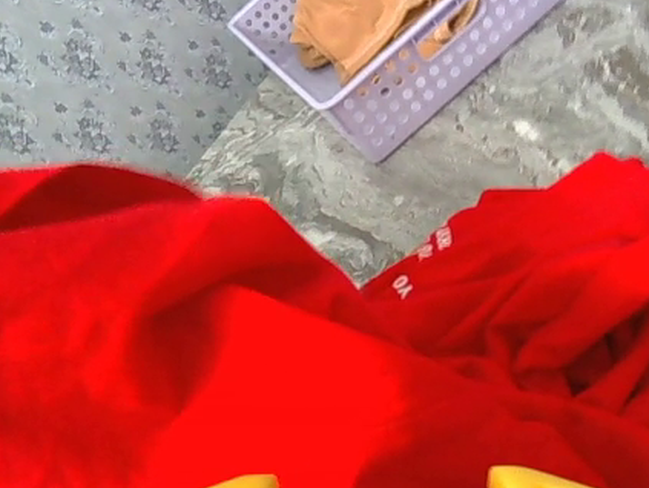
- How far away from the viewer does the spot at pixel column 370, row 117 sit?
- 50.2cm
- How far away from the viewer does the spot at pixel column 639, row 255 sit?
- 24.1cm
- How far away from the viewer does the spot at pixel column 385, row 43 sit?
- 62.0cm
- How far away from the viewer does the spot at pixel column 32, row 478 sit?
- 13.8cm
